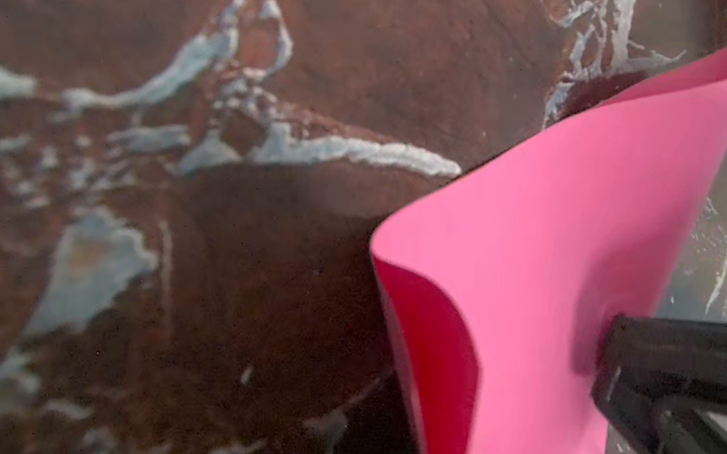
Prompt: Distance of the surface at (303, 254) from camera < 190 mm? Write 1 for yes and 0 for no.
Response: 1

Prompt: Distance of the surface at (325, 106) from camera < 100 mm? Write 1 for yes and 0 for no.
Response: 1

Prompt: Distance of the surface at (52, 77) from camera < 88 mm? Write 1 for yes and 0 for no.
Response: 1

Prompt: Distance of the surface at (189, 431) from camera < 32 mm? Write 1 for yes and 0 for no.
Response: 0

